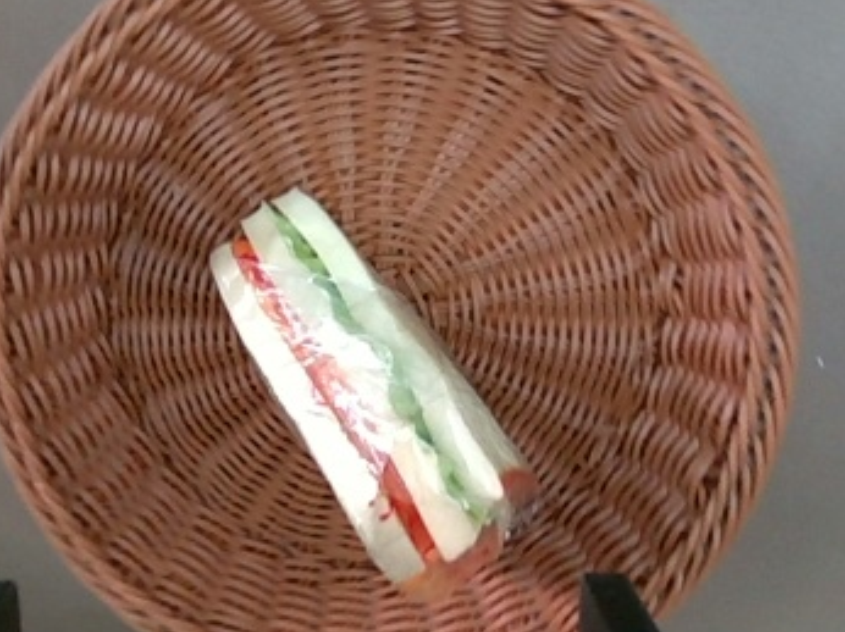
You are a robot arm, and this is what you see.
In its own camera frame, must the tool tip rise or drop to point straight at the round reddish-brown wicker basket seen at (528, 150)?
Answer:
Up.
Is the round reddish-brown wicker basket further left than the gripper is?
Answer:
Nope.
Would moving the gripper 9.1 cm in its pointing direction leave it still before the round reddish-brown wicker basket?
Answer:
Yep.
